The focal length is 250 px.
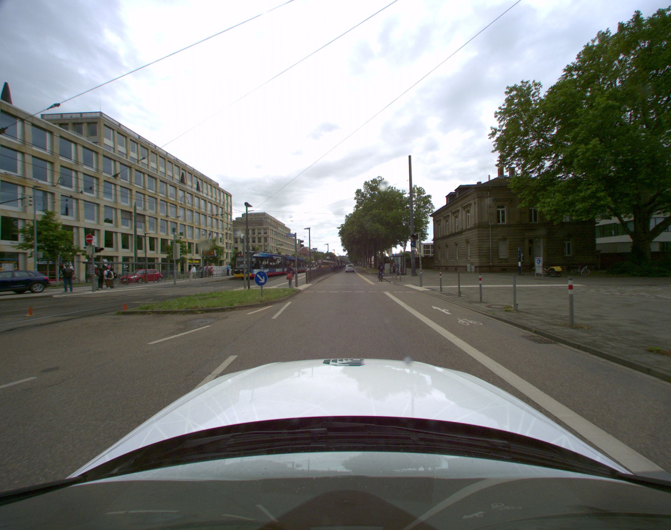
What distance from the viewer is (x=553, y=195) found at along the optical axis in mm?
21018

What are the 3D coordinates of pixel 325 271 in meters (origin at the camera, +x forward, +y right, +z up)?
(32.25, -1.92, -0.98)

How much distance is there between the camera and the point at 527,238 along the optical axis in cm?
2847

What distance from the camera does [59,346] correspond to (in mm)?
4922

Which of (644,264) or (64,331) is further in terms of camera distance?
(644,264)

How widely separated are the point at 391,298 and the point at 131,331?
28.6 feet

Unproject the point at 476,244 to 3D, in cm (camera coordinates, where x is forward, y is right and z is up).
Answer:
(2943, 1599, 224)

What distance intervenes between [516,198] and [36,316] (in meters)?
37.7

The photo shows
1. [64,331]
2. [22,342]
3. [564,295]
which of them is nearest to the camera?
[22,342]

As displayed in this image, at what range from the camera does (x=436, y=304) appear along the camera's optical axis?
358 inches

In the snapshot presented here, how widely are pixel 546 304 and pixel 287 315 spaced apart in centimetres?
843

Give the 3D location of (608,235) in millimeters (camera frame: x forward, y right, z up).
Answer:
(48236, 51501, 5265)

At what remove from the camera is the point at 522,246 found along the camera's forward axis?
943 inches

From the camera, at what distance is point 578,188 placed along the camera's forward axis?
1990 cm

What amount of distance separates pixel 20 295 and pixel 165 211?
38411 mm

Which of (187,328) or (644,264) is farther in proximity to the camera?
(644,264)

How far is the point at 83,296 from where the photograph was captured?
1499 centimetres

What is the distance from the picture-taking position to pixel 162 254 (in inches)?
1910

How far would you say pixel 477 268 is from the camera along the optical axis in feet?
96.2

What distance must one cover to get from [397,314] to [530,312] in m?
3.65

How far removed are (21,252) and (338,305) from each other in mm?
39814

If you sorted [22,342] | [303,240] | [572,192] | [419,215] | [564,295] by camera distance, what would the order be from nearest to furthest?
[22,342] < [564,295] < [303,240] < [572,192] < [419,215]

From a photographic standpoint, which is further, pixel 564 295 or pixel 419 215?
pixel 419 215
